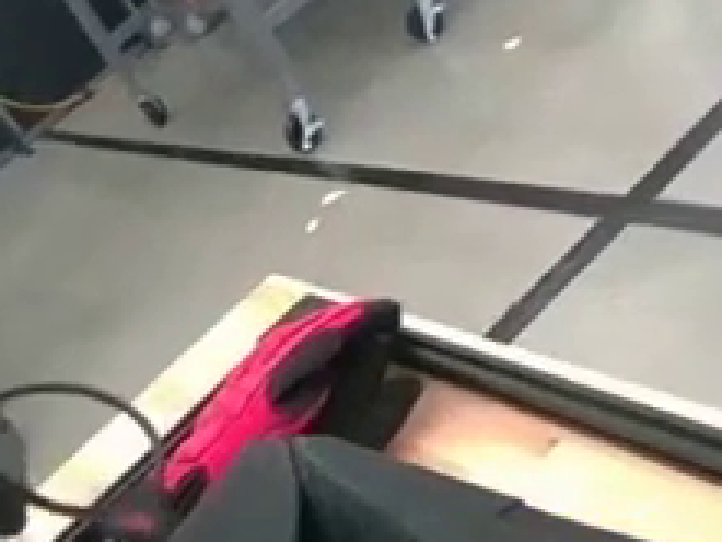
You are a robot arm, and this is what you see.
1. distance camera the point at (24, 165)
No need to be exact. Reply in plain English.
The estimated depth of the point at (24, 165) from the camera is 16 feet.
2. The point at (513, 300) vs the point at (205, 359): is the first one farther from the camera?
Yes.
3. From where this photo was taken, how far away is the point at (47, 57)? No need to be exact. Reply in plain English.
From the lens, the point at (47, 57) is about 16 feet away.
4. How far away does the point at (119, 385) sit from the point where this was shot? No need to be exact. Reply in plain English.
The distance from the camera to the point at (119, 385) comes out to 9 feet.
